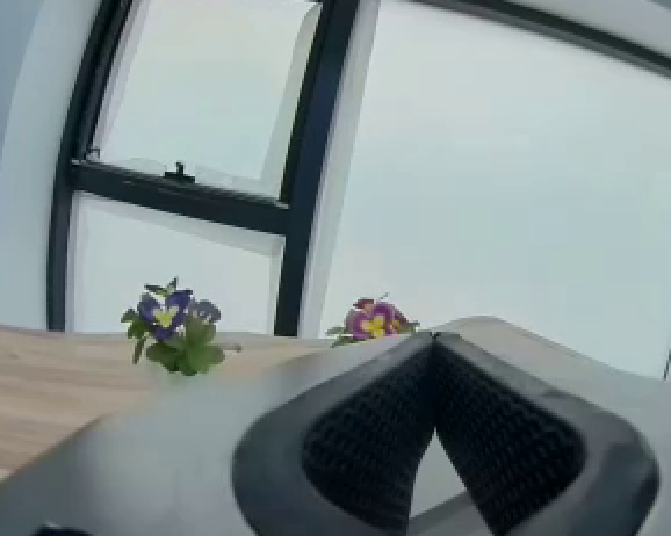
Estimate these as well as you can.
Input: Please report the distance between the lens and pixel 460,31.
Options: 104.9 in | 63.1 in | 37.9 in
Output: 37.9 in
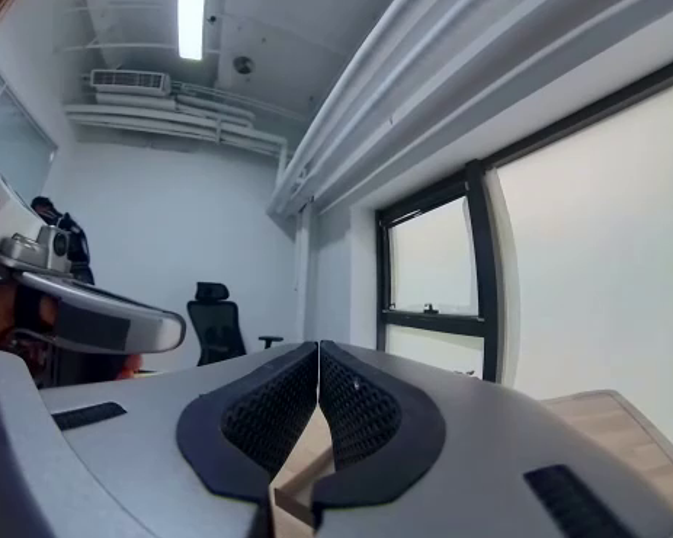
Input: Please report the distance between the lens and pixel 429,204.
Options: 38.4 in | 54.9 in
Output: 54.9 in
